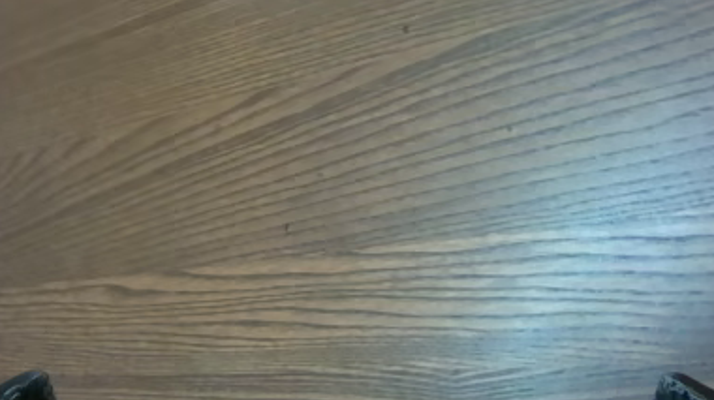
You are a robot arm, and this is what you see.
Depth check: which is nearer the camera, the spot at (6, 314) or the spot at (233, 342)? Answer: Going with the spot at (233, 342).
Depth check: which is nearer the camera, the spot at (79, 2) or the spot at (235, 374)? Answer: Going with the spot at (235, 374).
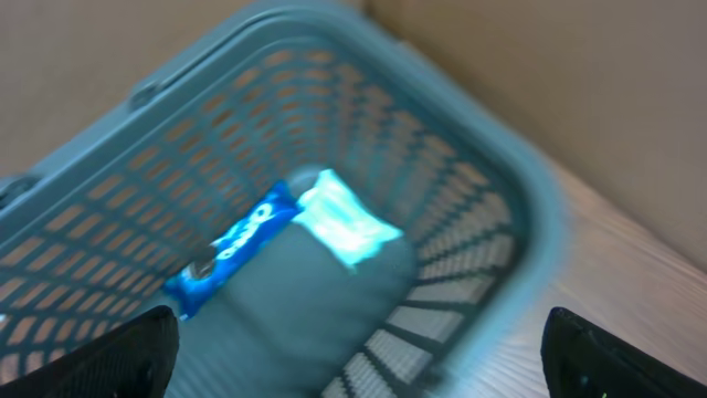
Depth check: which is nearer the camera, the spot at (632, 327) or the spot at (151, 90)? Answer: Going with the spot at (151, 90).
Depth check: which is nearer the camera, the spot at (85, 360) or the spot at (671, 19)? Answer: Going with the spot at (85, 360).
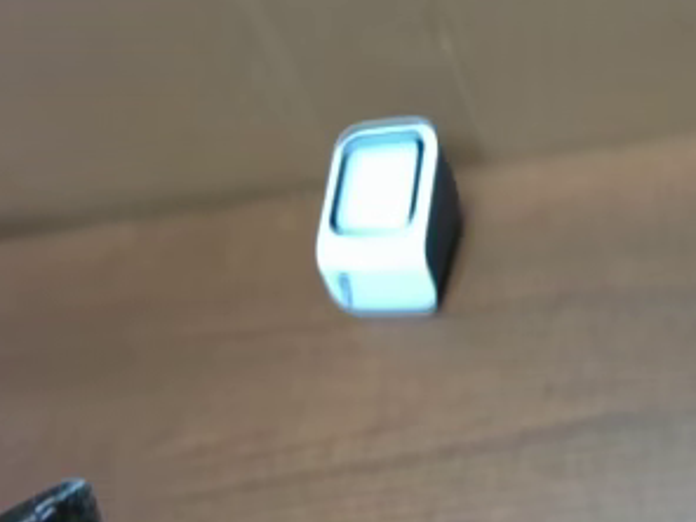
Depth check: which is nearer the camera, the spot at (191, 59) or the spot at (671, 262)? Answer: Going with the spot at (671, 262).
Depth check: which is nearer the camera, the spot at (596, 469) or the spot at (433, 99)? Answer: Going with the spot at (596, 469).
